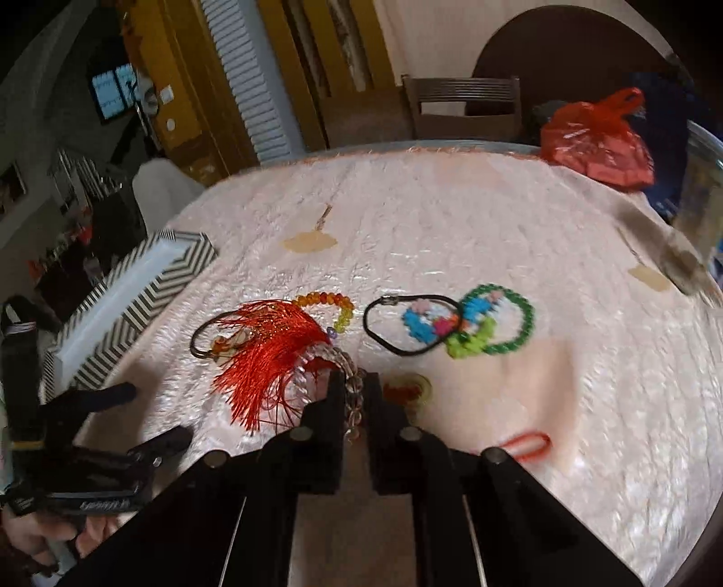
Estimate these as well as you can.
[request] How far off is the point at <210, 136> from whoever took this picture?
[reply] Roughly 973 mm.
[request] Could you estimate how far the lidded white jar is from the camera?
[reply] I don't see any lidded white jar in this image.
[request] how far away is the point at <349, 509> from the camera in this shot
[reply] Roughly 116 mm.
[request] Find the red tassel. Give the pixel, then the depth in mm.
[reply] <271, 357>, 183 mm
